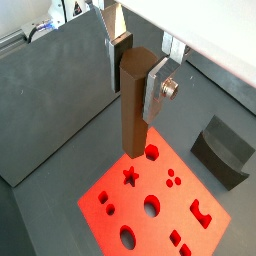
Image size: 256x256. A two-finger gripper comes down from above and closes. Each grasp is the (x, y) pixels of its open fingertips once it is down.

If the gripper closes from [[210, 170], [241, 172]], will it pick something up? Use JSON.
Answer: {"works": true}

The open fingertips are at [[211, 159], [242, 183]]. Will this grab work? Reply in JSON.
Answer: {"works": false, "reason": "slips"}

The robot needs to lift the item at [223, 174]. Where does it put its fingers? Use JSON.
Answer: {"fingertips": [[229, 163], [244, 193]]}

